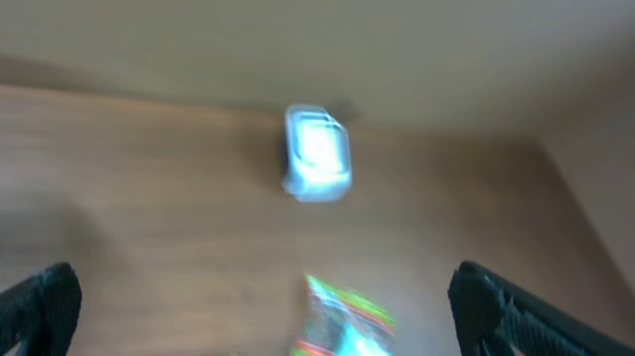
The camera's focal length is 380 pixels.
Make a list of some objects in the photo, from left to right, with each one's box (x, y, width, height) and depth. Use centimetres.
light blue plastic container: [284, 105, 67, 97], 60.4 cm
colorful snack packet: [289, 274, 106, 82], 52.5 cm

